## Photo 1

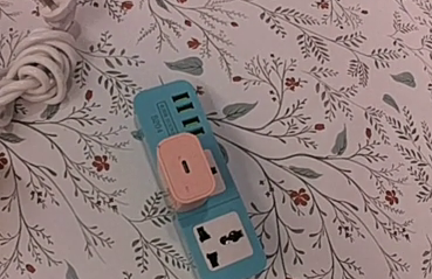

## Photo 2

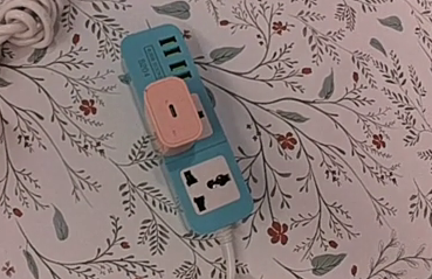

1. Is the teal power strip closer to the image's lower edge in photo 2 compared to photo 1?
no
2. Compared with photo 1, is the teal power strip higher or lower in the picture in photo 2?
higher
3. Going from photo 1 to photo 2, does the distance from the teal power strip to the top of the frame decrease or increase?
decrease
